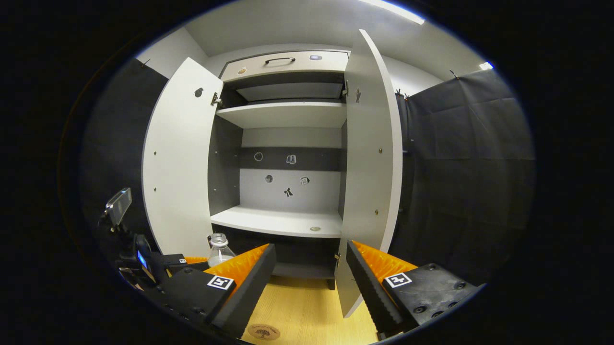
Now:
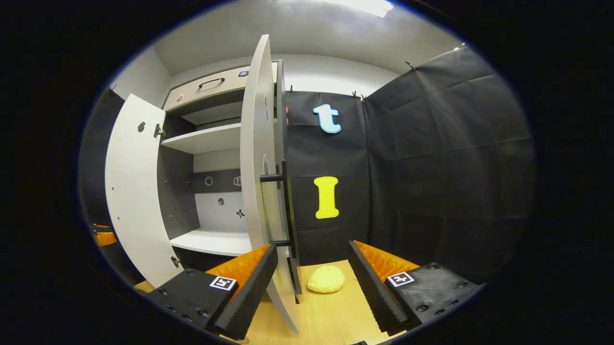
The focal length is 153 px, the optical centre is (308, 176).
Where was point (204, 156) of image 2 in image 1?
[254, 132]
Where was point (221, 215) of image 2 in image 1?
[267, 193]
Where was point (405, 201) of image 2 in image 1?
[437, 199]
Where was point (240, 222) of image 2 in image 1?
[286, 201]
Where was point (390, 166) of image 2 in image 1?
[427, 165]
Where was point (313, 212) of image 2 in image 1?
hidden
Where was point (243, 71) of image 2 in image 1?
[314, 55]
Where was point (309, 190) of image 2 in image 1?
hidden
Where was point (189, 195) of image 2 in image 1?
[234, 170]
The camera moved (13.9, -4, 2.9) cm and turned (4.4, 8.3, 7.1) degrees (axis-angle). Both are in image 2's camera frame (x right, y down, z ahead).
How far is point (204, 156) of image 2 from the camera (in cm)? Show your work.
Same point in image 1: (254, 132)
Lens distortion: too large to triangulate
Depth ≈ 62.5 cm
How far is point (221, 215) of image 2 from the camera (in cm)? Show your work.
Same point in image 1: (267, 193)
Lens distortion: too large to triangulate
Depth ≈ 62.3 cm
